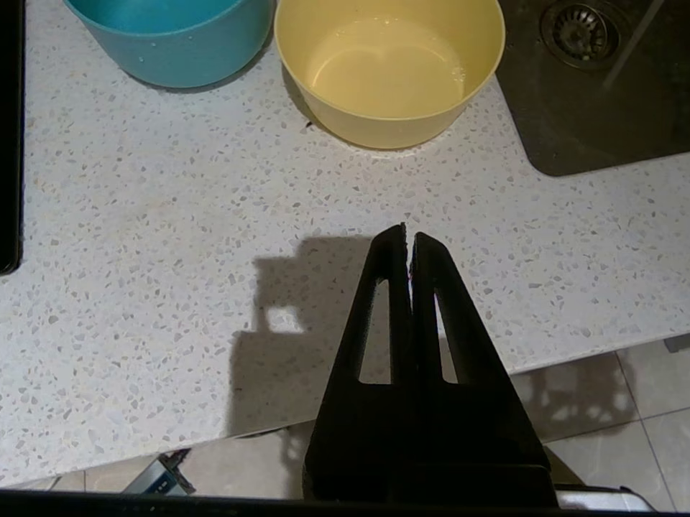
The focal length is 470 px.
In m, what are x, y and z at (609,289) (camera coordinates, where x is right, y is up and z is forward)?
(0.143, -0.017, 0.248)

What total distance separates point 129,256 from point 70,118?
0.098 m

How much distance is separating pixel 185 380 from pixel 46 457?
73 millimetres

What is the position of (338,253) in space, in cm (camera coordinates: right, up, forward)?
(-0.3, 0.3, 25.7)

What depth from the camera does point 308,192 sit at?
0.267m

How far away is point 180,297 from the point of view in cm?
25.0

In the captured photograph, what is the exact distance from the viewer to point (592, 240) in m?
0.255

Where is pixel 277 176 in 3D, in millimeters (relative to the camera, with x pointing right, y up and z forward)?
(-38, 47, 270)

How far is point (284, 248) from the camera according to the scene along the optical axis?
0.845 ft

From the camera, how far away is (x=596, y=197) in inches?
10.32

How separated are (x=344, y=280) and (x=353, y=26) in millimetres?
162

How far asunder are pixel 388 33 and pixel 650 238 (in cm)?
19.7

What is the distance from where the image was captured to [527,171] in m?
0.269

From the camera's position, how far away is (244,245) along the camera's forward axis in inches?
10.16

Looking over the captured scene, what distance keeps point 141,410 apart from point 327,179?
0.156 metres

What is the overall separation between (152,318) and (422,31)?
0.234 m

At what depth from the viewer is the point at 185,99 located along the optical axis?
28.7cm

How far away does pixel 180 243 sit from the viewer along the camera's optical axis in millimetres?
258
